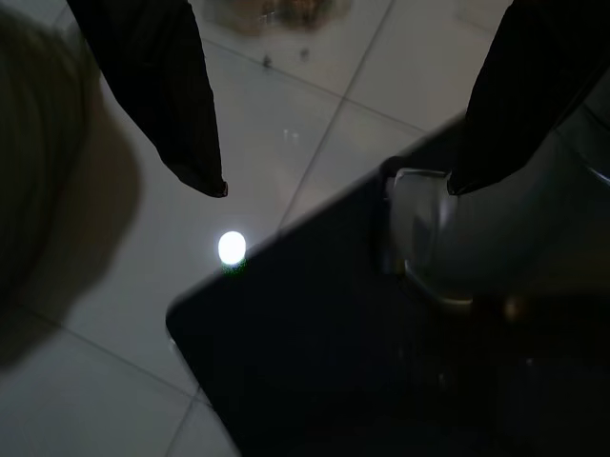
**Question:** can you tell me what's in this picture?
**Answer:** it's a dim, blurry view past two dark gripper fingers of a flat black surface with a shiny, see-through-looking object on it, and pale floor tiles below with a bright white spot.

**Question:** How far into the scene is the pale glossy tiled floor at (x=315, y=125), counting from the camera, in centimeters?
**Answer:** From the lens, the pale glossy tiled floor at (x=315, y=125) is about 69 centimeters away.

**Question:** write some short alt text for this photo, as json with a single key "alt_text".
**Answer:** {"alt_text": "dark gripper fingers over a black flat surface and pale floor tiles in dim light"}

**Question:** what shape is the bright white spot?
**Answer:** round, slightly oval

